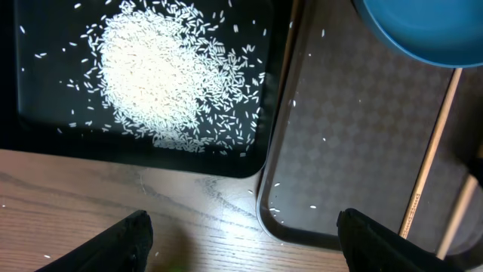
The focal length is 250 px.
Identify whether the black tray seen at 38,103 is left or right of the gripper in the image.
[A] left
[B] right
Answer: [A] left
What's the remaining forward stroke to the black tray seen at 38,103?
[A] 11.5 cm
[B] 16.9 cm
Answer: [B] 16.9 cm
